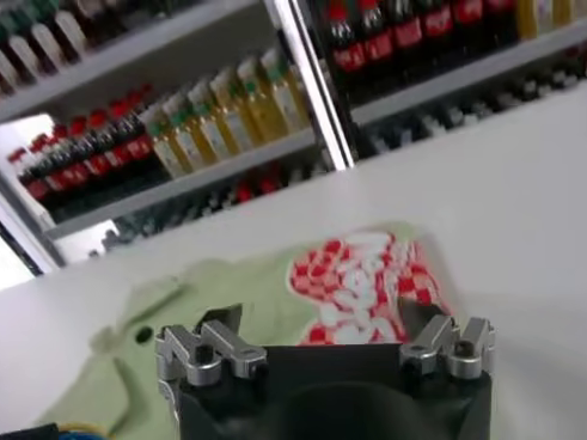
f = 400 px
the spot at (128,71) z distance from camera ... 1.329 m.
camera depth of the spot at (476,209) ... 0.329 m.
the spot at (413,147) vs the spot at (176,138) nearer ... The spot at (413,147).
